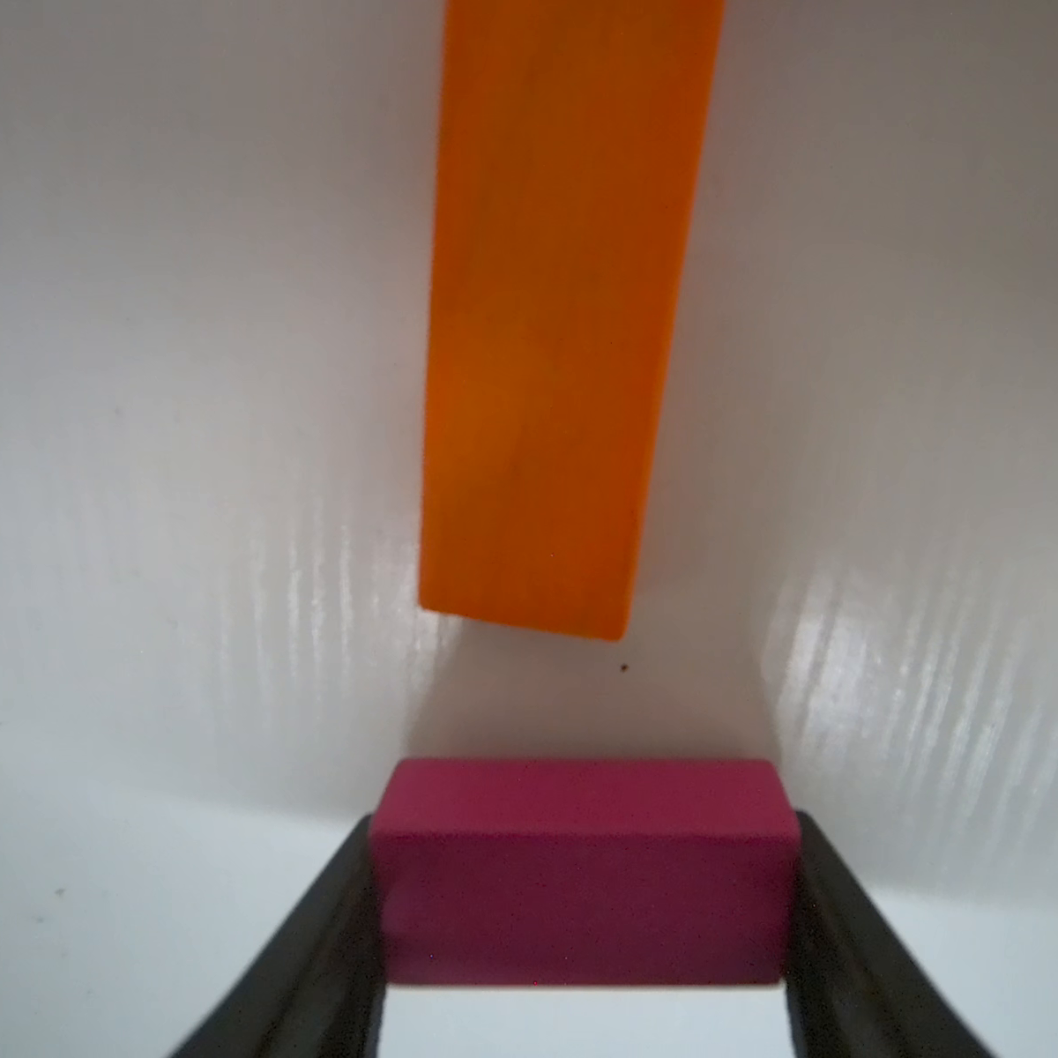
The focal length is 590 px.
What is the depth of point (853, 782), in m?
0.101
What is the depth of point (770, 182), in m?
0.079
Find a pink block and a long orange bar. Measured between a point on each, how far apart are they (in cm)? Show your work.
Pink block: at (558, 872), depth ≈ 8.4 cm
Long orange bar: at (576, 82), depth ≈ 6.7 cm
Offset across the image ≈ 9.2 cm
Depth offset = 8.4 - 6.7 = 1.7 cm
Straight-line distance = sqrt(offset across the image^2 + depth offset^2) = sqrt(9.2^2 + 1.7^2) = 9.4 cm
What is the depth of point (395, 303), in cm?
8.4
